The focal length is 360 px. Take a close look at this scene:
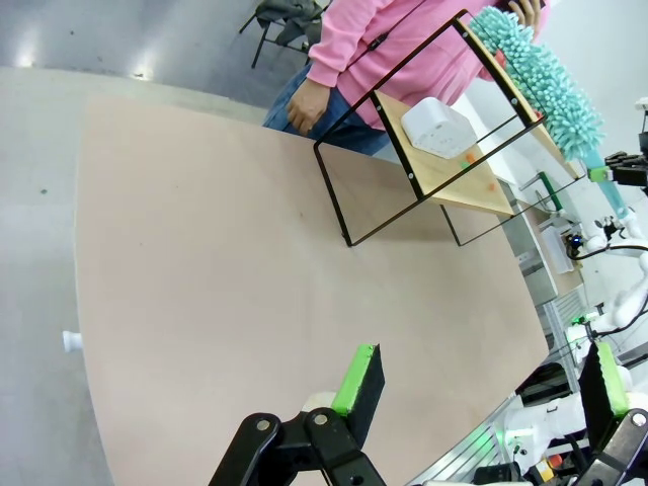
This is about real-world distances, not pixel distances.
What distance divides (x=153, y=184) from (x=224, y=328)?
223 millimetres

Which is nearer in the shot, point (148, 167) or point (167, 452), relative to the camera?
point (167, 452)

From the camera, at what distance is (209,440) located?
0.35 m

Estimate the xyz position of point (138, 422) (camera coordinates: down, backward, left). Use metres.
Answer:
(0.158, -0.301, 0.190)

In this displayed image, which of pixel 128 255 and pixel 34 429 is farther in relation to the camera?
pixel 34 429

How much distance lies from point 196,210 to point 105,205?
0.15 meters

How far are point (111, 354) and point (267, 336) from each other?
240 millimetres

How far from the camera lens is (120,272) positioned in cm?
36.7

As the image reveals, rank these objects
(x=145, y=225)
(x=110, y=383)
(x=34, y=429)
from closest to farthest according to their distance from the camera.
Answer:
1. (x=110, y=383)
2. (x=145, y=225)
3. (x=34, y=429)

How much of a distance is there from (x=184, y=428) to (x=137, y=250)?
21.5 centimetres

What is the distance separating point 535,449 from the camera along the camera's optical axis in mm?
780

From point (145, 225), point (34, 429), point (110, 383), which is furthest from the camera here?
point (34, 429)

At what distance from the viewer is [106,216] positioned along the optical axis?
382 mm

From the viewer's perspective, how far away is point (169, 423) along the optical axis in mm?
329

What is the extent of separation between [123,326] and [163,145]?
30.5 centimetres

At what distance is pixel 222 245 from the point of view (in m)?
0.53

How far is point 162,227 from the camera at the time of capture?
1.473 feet

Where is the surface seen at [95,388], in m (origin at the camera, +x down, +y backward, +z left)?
(0.120, -0.283, 0.224)

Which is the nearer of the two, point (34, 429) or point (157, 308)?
point (157, 308)

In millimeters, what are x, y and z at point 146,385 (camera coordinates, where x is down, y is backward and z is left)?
(127, -330, 191)

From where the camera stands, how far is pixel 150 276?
15.74 inches

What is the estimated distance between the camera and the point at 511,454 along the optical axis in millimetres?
775

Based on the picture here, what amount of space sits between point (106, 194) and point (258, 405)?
1.081ft
